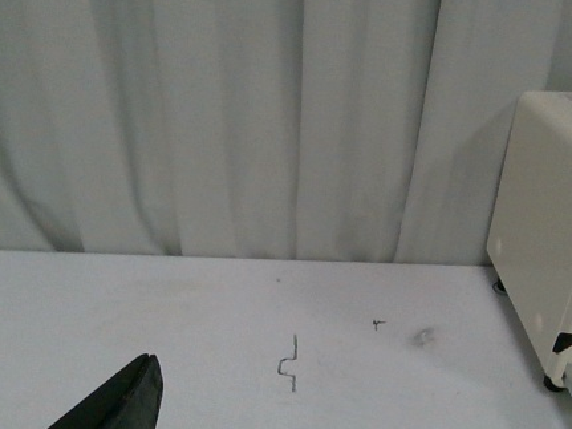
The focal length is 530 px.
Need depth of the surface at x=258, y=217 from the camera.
about 56.9 cm

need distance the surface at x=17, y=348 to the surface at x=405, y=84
about 42.2 cm

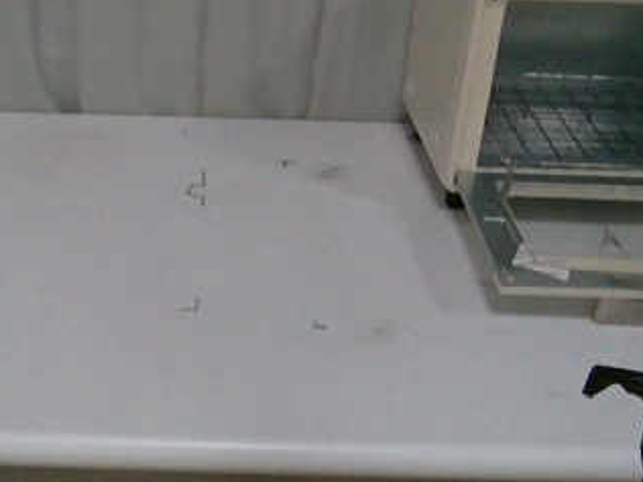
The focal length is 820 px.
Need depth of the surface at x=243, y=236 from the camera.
about 63.7 cm

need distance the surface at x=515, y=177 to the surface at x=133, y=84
about 38.9 cm

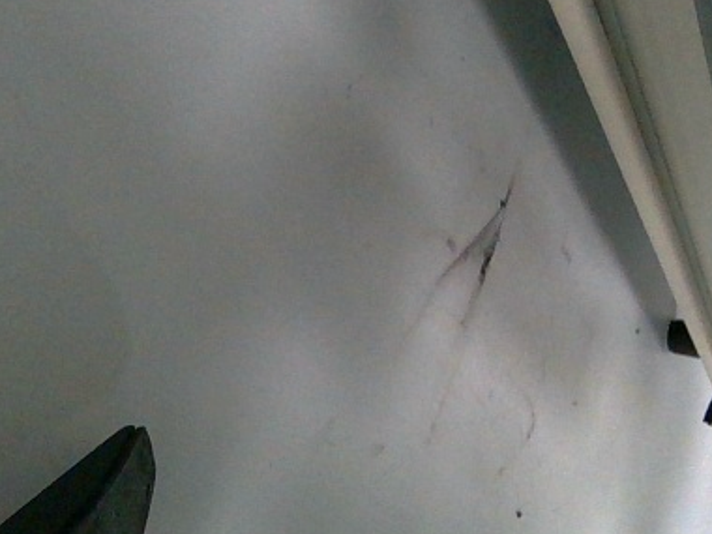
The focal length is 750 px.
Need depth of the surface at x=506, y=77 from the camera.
about 18.6 cm

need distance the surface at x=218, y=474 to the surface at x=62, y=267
about 4.3 cm

